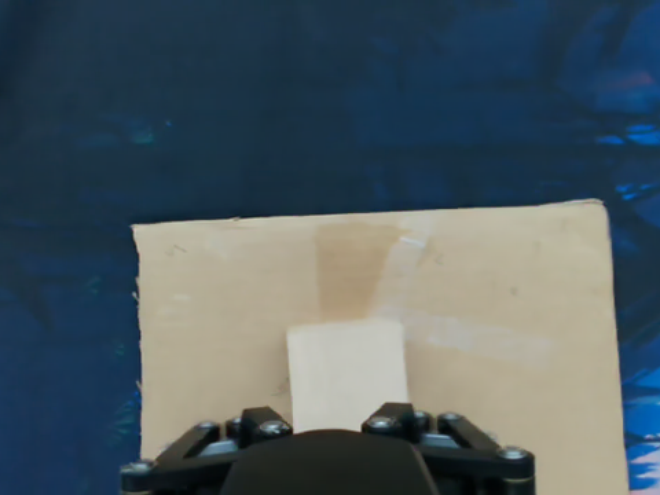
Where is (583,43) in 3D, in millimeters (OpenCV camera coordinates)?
(166, -133, 410)

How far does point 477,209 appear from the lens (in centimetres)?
39.1

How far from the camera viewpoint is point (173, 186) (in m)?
0.381

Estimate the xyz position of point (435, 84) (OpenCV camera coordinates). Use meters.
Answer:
(0.067, -0.104, 0.399)

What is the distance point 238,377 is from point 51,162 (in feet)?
0.563

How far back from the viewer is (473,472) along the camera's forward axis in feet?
0.434

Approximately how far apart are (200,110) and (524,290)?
0.231m

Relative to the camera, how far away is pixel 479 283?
15.16 inches

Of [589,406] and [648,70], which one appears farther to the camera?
[648,70]

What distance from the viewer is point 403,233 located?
0.385 meters

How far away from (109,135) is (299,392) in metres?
0.197

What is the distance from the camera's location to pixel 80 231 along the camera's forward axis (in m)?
0.375

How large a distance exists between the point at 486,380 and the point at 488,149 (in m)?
0.145

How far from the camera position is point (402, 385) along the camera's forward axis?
316 millimetres

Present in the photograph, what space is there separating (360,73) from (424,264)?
0.128 metres

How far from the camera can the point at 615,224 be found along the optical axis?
1.312 feet

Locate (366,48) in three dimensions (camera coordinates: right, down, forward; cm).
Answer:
(2.3, -12.6, 39.8)

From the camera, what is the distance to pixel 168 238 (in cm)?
37.6

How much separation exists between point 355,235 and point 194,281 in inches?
4.00

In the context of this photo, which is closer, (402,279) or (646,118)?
(402,279)
